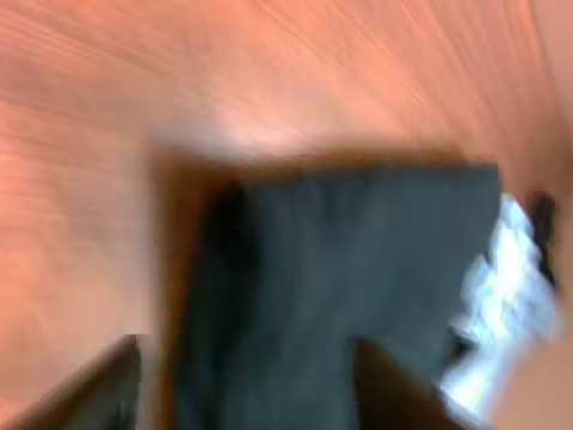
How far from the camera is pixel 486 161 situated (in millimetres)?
397

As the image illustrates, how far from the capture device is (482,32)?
310mm

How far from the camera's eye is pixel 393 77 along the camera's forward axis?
241 millimetres

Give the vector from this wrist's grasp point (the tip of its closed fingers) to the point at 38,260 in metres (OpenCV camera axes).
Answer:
(-0.073, -0.019, 0.027)

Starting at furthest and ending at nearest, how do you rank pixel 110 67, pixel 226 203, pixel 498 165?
pixel 498 165 > pixel 226 203 > pixel 110 67

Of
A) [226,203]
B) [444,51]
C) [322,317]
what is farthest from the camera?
[444,51]

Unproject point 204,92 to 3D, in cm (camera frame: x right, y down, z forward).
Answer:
(-3.2, -4.8, 15.0)

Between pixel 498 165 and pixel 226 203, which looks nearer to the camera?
pixel 226 203

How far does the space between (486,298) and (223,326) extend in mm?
395

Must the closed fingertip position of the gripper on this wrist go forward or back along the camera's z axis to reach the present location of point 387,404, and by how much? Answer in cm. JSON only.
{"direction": "back", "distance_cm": 2.7}

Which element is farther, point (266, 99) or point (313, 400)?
point (313, 400)

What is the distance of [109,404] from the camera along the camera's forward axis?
0.06 m

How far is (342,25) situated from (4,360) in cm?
20.3

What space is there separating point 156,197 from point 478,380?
0.58 m

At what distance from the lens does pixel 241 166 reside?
175 millimetres

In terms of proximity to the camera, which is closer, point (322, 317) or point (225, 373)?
point (225, 373)

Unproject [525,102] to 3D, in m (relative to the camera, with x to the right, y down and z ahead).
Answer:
(0.249, -0.118, 0.427)

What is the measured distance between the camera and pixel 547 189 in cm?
61.9

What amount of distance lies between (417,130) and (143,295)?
8.50 inches

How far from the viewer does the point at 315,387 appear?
0.27 metres

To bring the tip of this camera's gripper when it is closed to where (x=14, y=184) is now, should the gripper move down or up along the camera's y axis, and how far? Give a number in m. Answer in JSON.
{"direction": "up", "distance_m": 0.043}

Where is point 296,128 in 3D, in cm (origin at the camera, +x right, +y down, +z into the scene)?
(0.5, -4.3, 19.3)

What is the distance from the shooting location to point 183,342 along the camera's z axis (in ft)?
0.58

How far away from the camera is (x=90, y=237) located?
0.13 meters

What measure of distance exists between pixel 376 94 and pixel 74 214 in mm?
179

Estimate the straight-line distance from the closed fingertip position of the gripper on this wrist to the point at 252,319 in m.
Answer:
0.10

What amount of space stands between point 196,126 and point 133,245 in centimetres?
5.3
